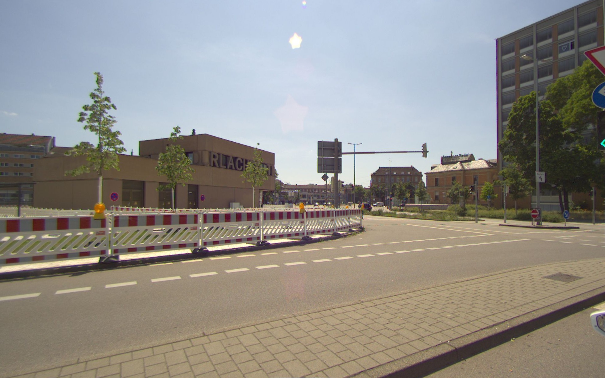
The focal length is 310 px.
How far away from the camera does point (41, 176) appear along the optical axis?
23.7 meters

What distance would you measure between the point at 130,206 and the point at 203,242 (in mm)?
14249

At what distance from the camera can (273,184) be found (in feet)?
133

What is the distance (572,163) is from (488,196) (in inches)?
639

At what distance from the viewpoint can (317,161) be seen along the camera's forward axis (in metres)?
23.8

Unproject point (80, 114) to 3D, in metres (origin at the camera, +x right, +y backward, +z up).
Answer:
(-8.02, -11.07, 2.64)

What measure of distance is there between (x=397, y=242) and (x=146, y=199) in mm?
19851

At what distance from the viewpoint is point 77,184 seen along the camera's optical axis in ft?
71.4

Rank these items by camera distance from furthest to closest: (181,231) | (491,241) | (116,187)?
(116,187) > (181,231) > (491,241)

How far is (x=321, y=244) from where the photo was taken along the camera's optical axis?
1047 centimetres

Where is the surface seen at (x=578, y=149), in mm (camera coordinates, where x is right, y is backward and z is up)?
(31199, -35377, 4630)

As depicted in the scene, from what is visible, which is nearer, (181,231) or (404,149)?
(181,231)

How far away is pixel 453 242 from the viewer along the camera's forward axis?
10513 millimetres

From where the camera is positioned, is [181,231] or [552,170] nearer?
[181,231]

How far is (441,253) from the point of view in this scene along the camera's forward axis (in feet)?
26.7

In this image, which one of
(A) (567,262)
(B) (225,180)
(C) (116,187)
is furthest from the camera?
(B) (225,180)

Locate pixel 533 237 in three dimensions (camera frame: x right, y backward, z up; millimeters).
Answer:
(8938, -12129, -1732)

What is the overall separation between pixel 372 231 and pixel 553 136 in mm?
37443

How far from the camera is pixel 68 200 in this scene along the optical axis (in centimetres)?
2224

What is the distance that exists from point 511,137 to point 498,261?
142ft

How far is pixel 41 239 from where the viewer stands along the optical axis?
13.6 meters

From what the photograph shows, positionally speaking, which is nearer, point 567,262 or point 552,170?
point 567,262

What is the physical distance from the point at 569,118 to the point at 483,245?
3708 centimetres
